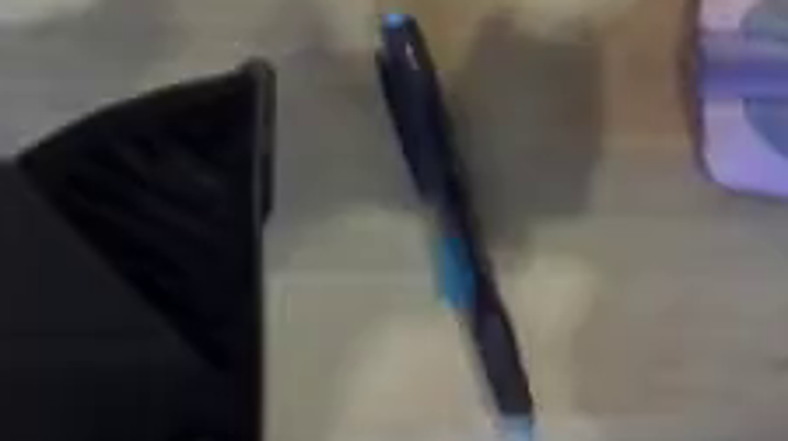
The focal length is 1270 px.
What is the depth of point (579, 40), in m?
0.399
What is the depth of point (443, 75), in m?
0.388
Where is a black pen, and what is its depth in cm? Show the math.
Position in the image: (450, 215)
Opposite edges: (390, 17), (515, 436)
Size in the image = sqrt((515 - 390)^2 + (436 - 17)^2) = 437 px
Physical size: about 13.5 cm
Distance = focal length * physical size / size in the image = 1270 * 13.5 / 437 = 39.2 cm
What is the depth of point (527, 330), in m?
0.393
